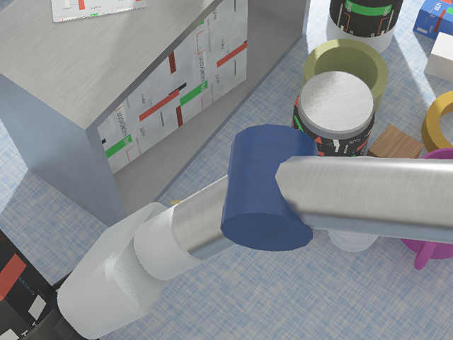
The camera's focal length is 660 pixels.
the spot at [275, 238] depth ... 0.434 meters
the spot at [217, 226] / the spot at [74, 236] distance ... 0.343 meters
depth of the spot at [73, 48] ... 0.585 meters
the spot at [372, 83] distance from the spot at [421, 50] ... 0.100 meters
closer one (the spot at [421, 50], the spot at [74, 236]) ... the spot at [74, 236]
